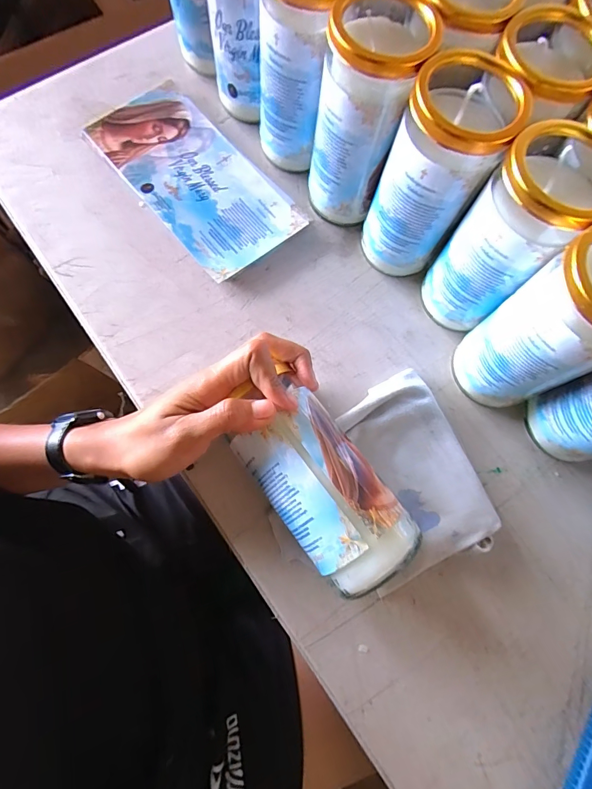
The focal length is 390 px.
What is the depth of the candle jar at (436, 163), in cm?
28.4
